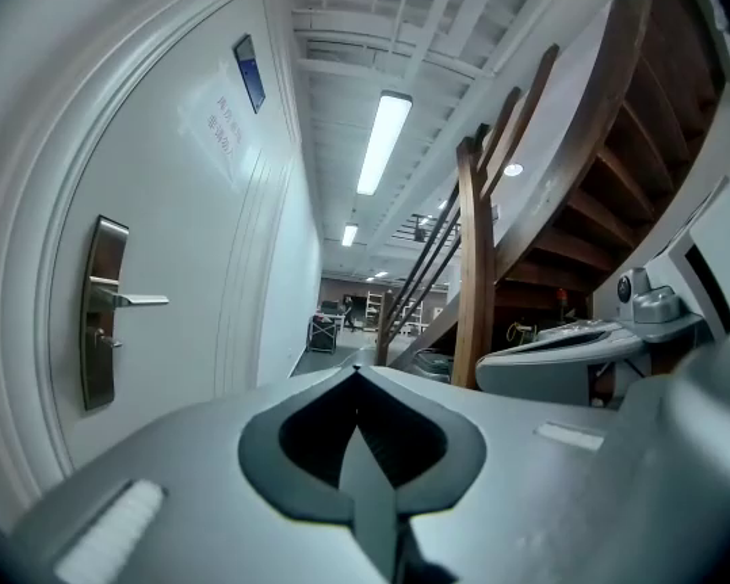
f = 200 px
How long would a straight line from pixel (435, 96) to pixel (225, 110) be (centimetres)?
139.2 centimetres
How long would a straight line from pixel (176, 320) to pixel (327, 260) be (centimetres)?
341.4 centimetres
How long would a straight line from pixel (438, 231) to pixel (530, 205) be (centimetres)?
85.6 centimetres
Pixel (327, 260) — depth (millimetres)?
3751 millimetres
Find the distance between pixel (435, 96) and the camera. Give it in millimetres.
1018 millimetres
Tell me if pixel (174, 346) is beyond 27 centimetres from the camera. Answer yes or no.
yes
